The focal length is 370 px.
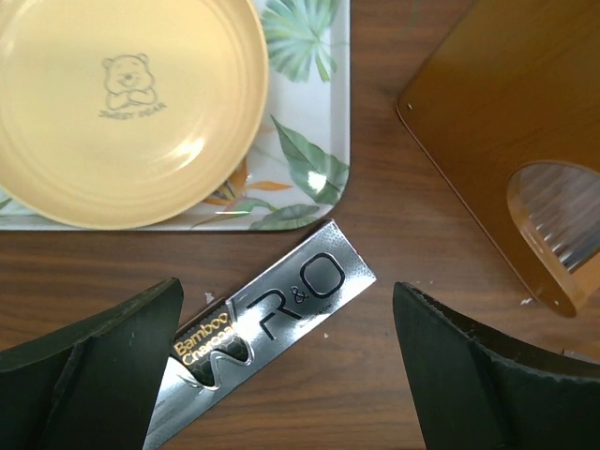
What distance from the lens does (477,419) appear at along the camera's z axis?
79 millimetres

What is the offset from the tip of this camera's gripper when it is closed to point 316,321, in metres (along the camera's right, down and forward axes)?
(0.015, 0.032, 0.074)

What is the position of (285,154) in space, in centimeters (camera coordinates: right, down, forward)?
(-1.4, -5.2, 25.9)

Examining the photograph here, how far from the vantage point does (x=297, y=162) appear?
259 mm

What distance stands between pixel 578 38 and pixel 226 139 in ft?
0.634

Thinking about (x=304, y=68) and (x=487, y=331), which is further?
(x=304, y=68)

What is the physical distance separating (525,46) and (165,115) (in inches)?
8.35

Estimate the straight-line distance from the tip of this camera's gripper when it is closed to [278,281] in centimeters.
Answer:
7.3

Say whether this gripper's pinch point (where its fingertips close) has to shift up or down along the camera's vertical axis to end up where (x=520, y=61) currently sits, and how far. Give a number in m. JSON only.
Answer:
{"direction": "up", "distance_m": 0.091}

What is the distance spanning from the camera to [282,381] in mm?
261

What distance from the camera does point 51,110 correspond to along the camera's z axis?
245 millimetres

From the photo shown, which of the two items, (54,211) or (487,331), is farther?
(54,211)

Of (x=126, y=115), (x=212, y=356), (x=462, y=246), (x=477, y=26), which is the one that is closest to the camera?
(x=477, y=26)

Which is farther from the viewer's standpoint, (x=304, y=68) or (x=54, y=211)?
(x=304, y=68)

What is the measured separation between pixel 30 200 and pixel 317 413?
23.8 centimetres

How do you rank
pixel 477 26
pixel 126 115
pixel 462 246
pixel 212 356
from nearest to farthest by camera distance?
pixel 477 26 < pixel 212 356 < pixel 126 115 < pixel 462 246

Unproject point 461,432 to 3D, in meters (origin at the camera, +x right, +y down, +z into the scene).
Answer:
(0.037, 0.049, 0.086)

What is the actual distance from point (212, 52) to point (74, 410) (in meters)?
0.236

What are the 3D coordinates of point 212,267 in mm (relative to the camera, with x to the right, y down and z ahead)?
(-67, 28, 260)

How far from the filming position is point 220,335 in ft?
0.726

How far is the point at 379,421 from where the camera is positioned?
263 millimetres

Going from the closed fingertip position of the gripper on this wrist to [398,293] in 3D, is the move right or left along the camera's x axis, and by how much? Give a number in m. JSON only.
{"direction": "right", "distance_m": 0.043}

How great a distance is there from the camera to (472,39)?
0.519 feet

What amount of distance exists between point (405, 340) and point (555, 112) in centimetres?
11.0

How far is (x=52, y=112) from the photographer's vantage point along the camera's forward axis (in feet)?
0.803

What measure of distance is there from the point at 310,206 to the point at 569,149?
5.99 inches

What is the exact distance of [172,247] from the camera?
259mm
